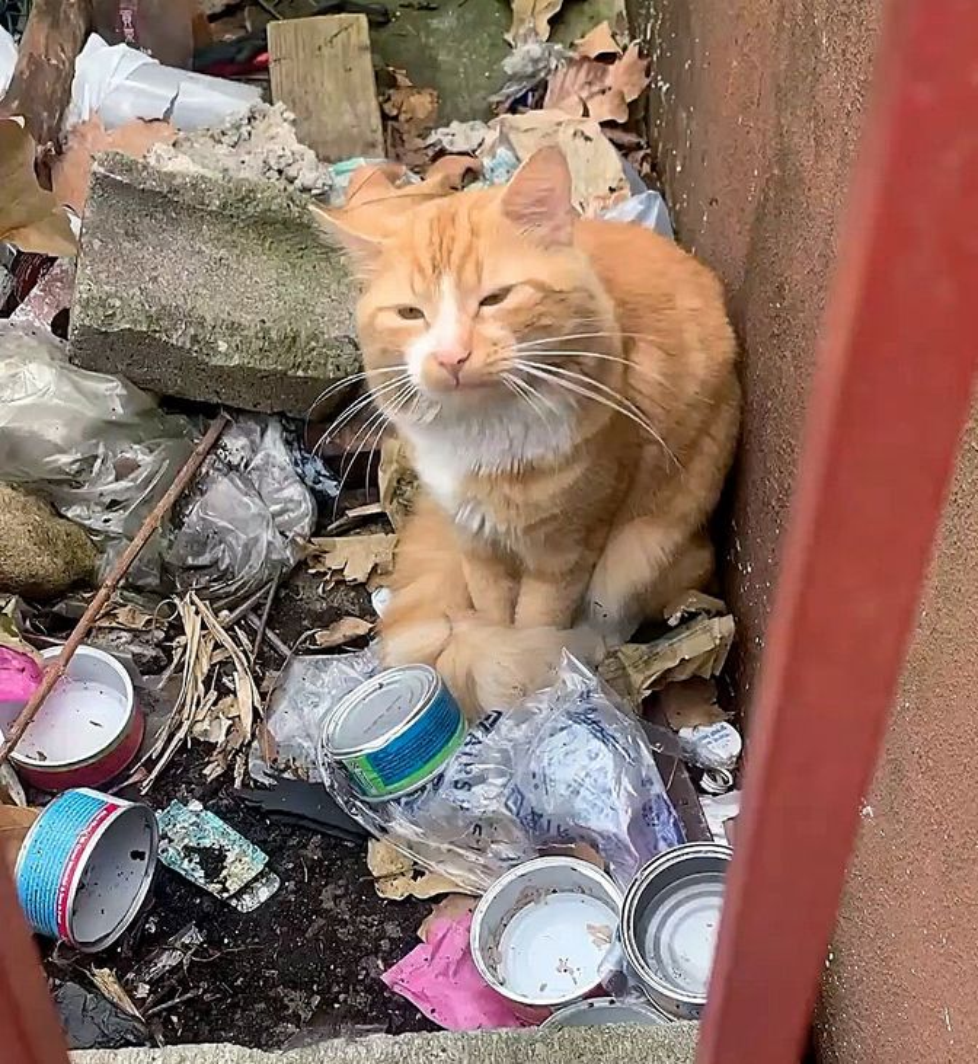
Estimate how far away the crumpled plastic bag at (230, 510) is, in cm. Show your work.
Opposite edges: (277, 420), (183, 592)
Real size ≈ 11.0 cm
Apparent size = √((277 − 183)² + (592 − 420)²) = 196 px
Focal length ≈ 1410 px
Distance = focal length × real size / apparent size = 1410 × 11.0 / 196 = 79.1 cm
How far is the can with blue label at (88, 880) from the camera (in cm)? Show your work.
Opposite edges: (85, 788), (85, 952)
Real size ≈ 7.2 cm
Apparent size = 952 − 788 = 164 px
Distance = focal length × real size / apparent size = 1410 × 7.2 / 164 = 61.9 cm
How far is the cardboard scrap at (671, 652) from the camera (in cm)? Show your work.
Opposite edges: (622, 695), (733, 615)
Real size ≈ 6.7 cm
Apparent size = √((733 − 622)² + (695 − 615)²) = 137 px
Distance = focal length × real size / apparent size = 1410 × 6.7 / 137 = 69.0 cm
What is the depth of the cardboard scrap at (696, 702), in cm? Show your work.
Opposite edges: (660, 710), (717, 699)
Real size ≈ 2.9 cm
Apparent size = √((717 − 660)² + (710 − 699)²) = 58 px
Distance = focal length × real size / apparent size = 1410 × 2.9 / 58 = 70.5 cm
